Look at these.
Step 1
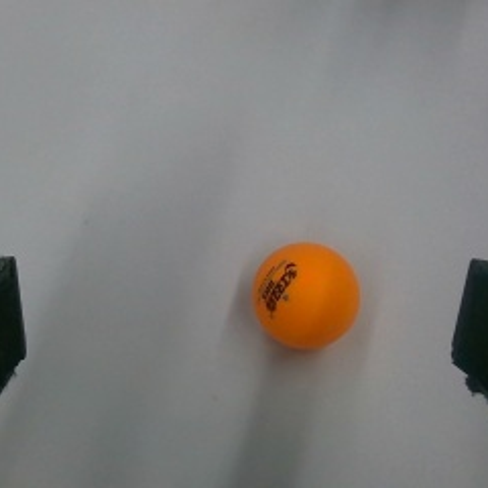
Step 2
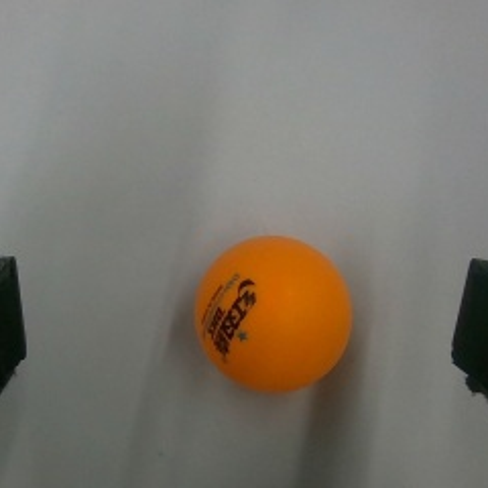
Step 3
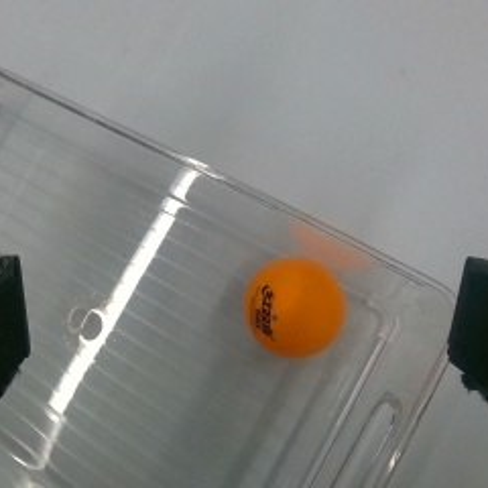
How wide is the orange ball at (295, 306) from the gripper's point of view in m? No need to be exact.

0.04

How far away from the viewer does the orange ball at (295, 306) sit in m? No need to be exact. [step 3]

0.16

